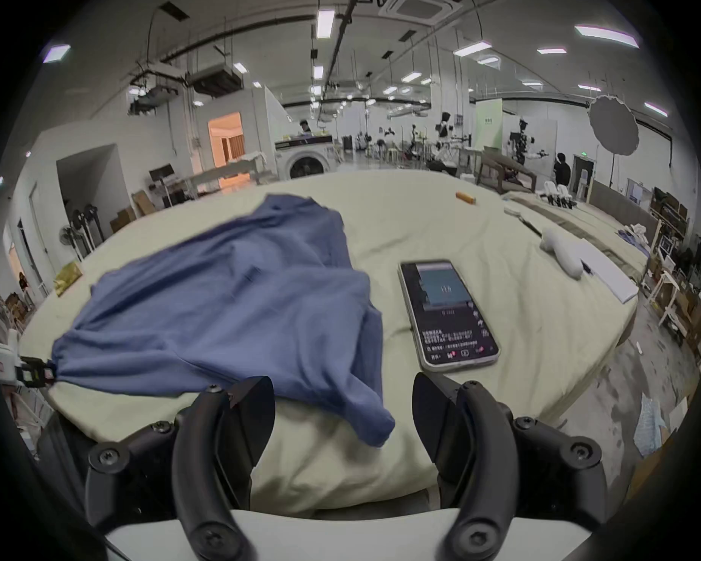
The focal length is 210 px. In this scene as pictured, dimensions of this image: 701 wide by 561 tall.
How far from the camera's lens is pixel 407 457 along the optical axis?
0.104 m

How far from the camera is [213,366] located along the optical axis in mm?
154

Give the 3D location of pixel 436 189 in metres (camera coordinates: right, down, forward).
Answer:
(0.295, -0.312, 0.660)

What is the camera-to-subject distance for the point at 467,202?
0.536m

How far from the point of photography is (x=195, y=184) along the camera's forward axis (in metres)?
1.771

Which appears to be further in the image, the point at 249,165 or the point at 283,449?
the point at 249,165

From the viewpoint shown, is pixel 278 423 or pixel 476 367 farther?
pixel 476 367

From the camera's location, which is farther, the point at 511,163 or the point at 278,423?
the point at 511,163

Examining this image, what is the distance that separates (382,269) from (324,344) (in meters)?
0.145

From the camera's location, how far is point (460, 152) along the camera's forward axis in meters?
4.303

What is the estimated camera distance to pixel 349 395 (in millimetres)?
89

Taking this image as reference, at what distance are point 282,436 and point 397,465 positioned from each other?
0.081 m

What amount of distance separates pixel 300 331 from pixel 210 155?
7780mm

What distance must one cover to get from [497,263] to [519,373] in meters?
0.182

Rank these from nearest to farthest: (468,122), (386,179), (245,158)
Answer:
(386,179)
(245,158)
(468,122)

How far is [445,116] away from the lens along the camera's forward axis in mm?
3619

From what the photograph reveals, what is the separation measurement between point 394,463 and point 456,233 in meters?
0.360

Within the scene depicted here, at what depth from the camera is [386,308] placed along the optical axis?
0.218 meters

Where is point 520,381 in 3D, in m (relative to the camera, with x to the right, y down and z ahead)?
(0.143, 0.084, 0.130)

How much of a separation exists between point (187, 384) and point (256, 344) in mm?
82

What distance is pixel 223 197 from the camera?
86.3 centimetres

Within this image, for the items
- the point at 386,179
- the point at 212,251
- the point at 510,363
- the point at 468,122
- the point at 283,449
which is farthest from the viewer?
the point at 468,122

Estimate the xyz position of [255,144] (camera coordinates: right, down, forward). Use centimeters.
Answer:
(-294.7, -426.4, 544.4)
